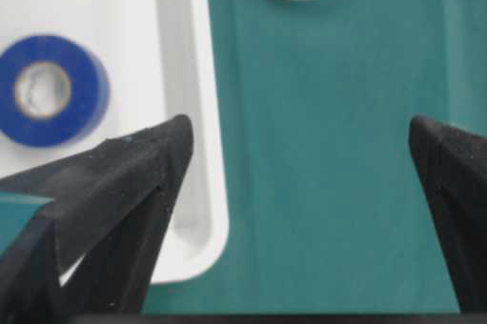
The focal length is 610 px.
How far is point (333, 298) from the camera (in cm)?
39.8
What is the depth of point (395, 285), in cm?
39.7
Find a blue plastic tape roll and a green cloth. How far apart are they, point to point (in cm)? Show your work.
Blue plastic tape roll: pixel (53, 83), depth ≈ 40.1 cm
Green cloth: pixel (325, 78), depth ≈ 41.2 cm
Offset across the image ≈ 18.0 cm
Depth offset = 41.2 - 40.1 = 1.1 cm
Distance = sqrt(offset across the image^2 + depth offset^2) = sqrt(18.0^2 + 1.1^2) = 18.0 cm
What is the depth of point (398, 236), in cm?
40.0
